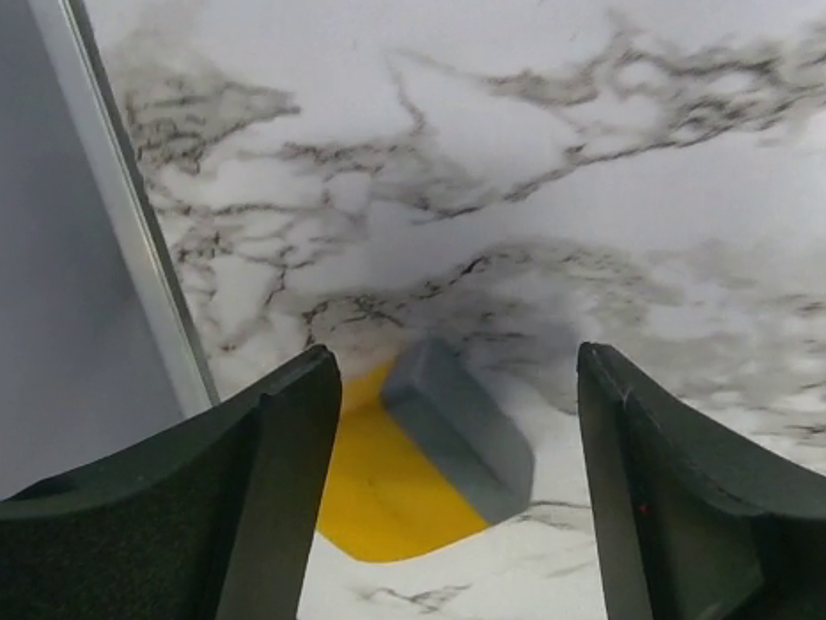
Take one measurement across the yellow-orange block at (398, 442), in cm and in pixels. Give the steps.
True size: about 4.4 cm
Edges: (362, 377), (454, 542)
Size in pixels = sqrt((454 - 362)^2 + (542 - 377)^2) = 189 px
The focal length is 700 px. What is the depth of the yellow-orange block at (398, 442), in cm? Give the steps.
Distance = focal length * true size / size in pixels = 700 * 4.4 / 189 = 16.3 cm
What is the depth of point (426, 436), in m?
0.149
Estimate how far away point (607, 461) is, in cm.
11.1
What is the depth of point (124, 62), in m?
0.145
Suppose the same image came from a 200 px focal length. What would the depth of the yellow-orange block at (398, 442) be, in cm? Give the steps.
Distance = focal length * true size / size in pixels = 200 * 4.4 / 189 = 4.7 cm
